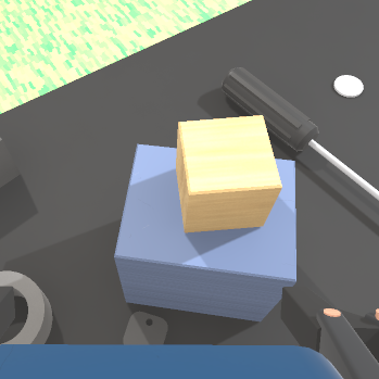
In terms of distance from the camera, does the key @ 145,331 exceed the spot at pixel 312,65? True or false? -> false
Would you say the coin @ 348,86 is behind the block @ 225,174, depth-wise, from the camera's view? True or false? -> true
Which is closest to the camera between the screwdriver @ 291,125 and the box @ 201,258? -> The box.
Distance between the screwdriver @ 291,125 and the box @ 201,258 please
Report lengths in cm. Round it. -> Best guess: 15 cm.
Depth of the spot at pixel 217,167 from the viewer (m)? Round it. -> It's roughly 0.16 m from the lens.
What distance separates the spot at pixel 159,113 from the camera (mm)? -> The camera is 315 mm from the spot at pixel 159,113.
